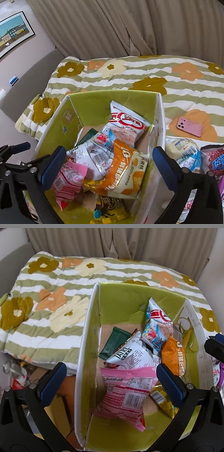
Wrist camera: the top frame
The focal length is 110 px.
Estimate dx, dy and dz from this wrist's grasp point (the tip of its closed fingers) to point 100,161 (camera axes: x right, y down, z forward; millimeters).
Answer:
(-22, 63, 83)

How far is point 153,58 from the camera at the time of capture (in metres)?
0.83

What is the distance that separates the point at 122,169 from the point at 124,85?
63.9cm

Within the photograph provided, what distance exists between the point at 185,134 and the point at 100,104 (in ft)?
1.39

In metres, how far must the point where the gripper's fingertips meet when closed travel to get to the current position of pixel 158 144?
0.08

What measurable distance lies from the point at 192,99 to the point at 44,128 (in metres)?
1.02

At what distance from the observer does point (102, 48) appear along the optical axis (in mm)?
1142

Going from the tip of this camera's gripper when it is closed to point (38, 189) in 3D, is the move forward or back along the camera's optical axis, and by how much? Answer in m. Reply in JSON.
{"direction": "back", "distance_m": 0.087}

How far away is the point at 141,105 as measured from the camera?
0.23m

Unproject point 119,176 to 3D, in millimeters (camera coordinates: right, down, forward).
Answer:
(13, 109, 154)

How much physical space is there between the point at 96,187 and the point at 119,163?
0.06 m

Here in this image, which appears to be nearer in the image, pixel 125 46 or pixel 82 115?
pixel 82 115

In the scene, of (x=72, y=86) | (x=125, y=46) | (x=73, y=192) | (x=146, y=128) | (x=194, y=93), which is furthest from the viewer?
(x=125, y=46)

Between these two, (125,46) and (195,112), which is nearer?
(195,112)

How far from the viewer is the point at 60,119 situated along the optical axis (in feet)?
0.85

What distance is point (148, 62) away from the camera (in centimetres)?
83.1

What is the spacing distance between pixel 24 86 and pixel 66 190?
3.620ft

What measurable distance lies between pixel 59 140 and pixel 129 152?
0.19 metres

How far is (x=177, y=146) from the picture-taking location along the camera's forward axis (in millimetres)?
163

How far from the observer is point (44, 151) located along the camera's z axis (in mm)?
208

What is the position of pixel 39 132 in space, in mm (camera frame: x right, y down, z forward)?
(-561, 152, 667)

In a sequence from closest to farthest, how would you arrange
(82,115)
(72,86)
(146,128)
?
1. (146,128)
2. (82,115)
3. (72,86)

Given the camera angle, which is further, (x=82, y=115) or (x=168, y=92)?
(x=168, y=92)

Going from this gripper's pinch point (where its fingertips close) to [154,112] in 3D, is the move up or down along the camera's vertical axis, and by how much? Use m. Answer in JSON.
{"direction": "up", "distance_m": 0.043}

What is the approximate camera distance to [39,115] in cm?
69.3

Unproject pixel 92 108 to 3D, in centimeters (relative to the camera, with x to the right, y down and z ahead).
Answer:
(-5.3, -0.9, 28.8)

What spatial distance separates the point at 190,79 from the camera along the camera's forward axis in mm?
577
